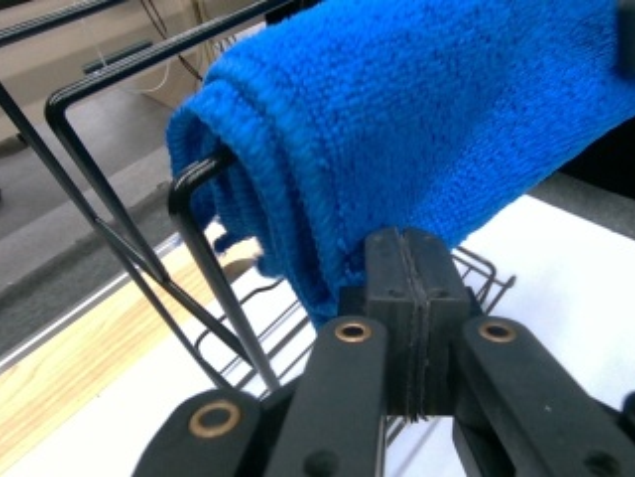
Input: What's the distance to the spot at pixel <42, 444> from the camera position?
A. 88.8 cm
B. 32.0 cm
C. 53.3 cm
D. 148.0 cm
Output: B.
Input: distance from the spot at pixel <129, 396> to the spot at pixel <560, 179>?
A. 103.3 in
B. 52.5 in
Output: B.
